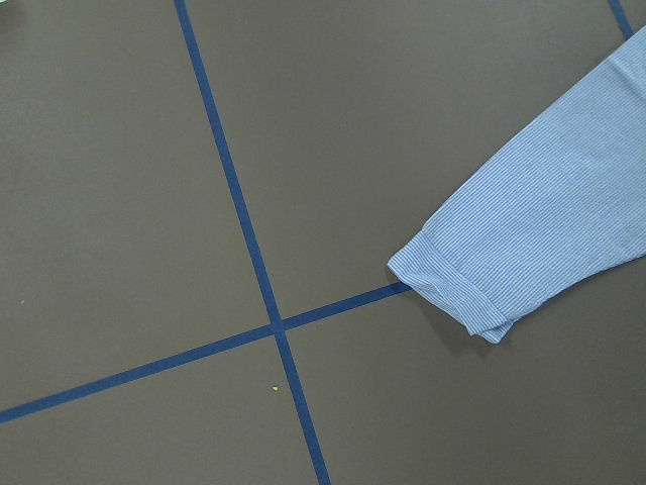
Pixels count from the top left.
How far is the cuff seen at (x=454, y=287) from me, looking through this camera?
approximately 410 millimeters
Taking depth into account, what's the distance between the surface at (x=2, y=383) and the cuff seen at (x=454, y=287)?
approximately 415 millimeters
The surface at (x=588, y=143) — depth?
approximately 432 millimeters
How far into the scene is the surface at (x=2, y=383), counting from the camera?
approximately 423 millimeters
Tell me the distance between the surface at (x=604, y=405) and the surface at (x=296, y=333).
approximately 273 millimeters
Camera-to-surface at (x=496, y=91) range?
approximately 443 millimeters
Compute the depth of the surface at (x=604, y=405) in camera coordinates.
approximately 402 millimeters
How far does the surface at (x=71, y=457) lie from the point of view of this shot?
approximately 412 millimeters
